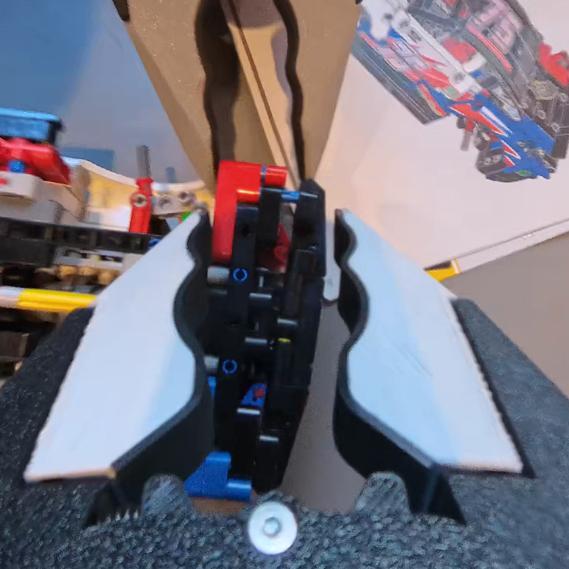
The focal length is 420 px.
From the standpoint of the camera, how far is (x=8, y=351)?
0.486 feet

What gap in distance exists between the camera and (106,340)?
84 mm

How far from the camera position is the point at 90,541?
0.05 meters

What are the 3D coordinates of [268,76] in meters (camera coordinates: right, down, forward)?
(-0.009, -0.108, 0.212)

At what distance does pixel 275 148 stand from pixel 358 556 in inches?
7.47

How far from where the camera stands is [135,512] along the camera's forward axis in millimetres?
68

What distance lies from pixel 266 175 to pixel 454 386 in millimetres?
106

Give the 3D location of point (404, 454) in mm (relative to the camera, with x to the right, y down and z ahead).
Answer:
(18, 26, 67)

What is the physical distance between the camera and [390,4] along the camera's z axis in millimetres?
214

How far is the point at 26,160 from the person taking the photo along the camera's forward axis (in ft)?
0.51

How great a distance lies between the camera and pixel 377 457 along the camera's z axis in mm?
72

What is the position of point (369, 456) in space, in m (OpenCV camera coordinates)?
(0.014, 0.029, 0.073)

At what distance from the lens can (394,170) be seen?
20.9cm

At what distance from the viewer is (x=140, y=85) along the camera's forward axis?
0.722ft
